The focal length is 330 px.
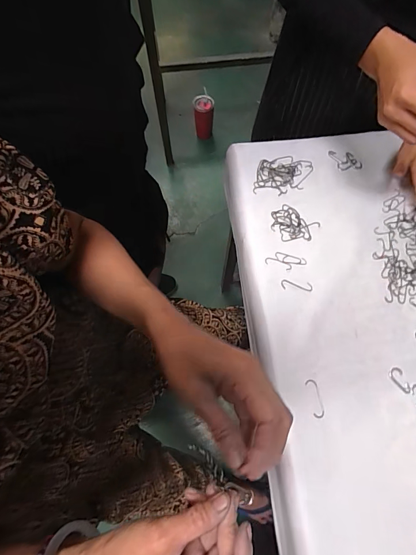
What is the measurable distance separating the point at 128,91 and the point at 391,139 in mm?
463

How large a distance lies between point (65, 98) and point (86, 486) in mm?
572

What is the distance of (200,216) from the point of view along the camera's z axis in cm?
134.8

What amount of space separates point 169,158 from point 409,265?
114.7 centimetres

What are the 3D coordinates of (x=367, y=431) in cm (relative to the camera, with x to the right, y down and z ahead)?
(20.9, 20.2, 43.8)

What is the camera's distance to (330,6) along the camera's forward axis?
0.426 m

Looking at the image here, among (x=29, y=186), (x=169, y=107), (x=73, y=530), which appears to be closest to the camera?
(x=29, y=186)

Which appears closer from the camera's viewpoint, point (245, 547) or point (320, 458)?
point (245, 547)

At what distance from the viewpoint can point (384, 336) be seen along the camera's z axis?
0.479 meters

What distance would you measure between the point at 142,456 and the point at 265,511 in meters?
0.670

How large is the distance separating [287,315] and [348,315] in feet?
0.301

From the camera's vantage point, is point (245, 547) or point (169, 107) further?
point (169, 107)

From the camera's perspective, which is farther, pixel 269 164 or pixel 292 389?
pixel 269 164

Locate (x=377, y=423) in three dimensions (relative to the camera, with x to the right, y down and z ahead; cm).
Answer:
(22.5, 19.3, 44.2)

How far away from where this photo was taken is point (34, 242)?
0.262 metres

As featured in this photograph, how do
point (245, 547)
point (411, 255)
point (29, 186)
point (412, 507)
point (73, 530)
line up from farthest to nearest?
point (411, 255), point (412, 507), point (73, 530), point (29, 186), point (245, 547)

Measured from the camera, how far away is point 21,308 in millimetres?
274

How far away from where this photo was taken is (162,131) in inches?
51.84

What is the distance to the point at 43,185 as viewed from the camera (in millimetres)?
254

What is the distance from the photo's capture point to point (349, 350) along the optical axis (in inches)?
18.63

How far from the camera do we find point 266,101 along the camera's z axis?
0.632 m

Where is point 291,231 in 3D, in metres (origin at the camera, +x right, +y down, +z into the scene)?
(0.133, -0.073, 0.532)

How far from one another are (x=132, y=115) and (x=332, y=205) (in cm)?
34.8
